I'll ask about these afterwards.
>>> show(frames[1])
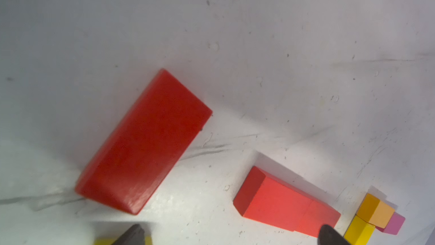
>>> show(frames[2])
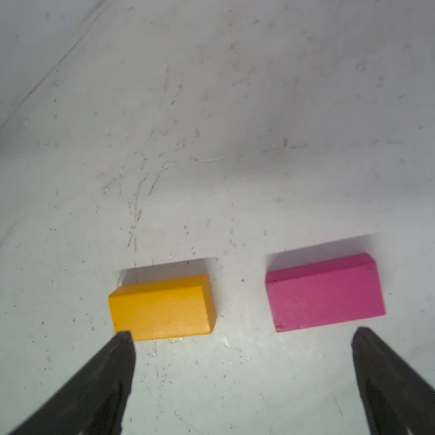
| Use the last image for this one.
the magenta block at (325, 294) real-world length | 6 cm |
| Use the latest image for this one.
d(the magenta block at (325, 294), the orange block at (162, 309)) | 9 cm |
